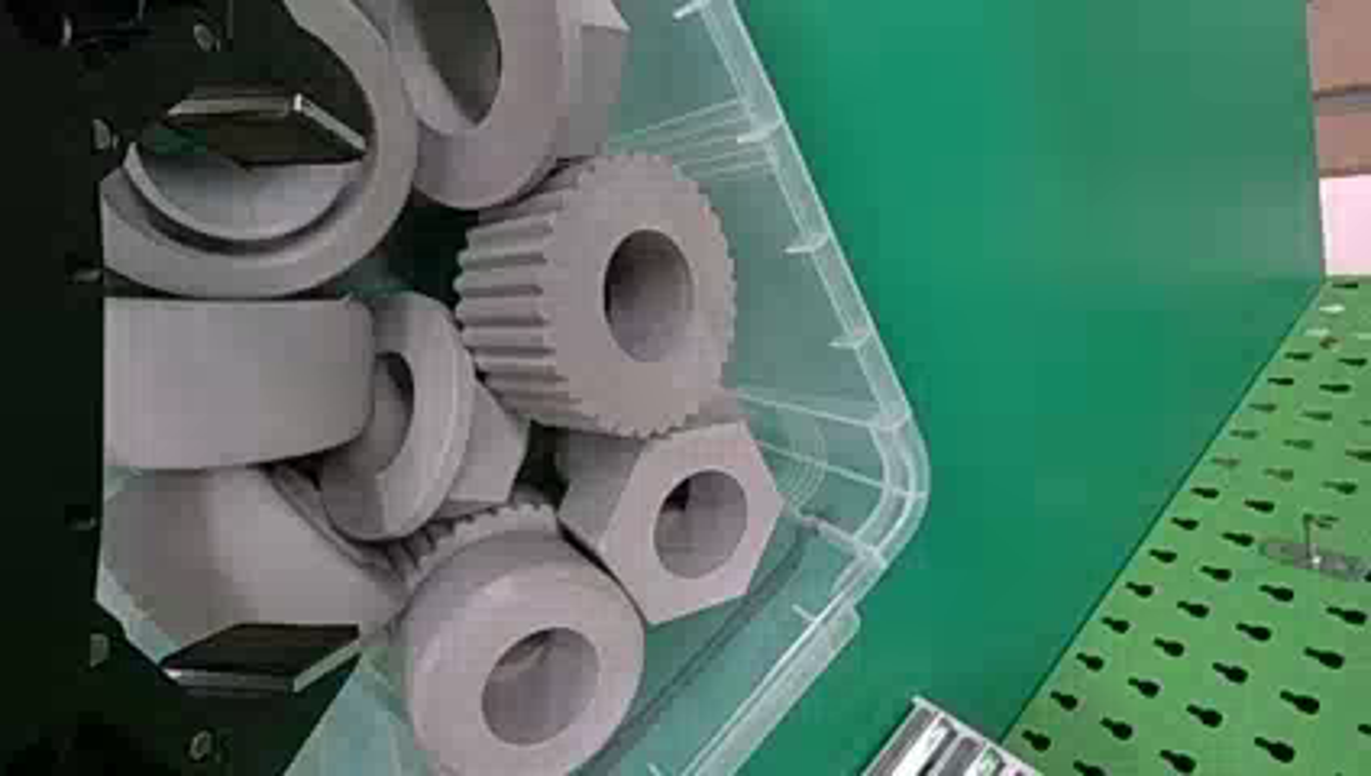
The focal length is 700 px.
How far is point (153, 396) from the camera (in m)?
0.202
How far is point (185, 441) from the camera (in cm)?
20.6
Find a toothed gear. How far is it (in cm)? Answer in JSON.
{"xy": [596, 315], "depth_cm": 24.3}
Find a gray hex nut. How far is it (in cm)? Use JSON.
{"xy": [687, 570], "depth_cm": 32.1}
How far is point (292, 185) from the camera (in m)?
0.214
